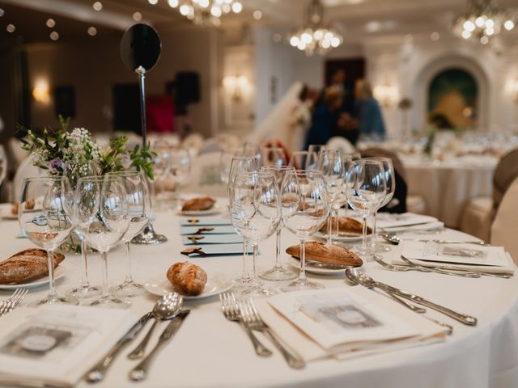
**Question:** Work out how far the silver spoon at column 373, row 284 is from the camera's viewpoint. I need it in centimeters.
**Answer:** ~125.0 cm

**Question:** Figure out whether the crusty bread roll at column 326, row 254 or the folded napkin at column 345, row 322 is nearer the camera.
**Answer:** The folded napkin

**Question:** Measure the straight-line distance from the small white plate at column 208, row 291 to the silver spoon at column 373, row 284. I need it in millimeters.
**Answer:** ~259 mm

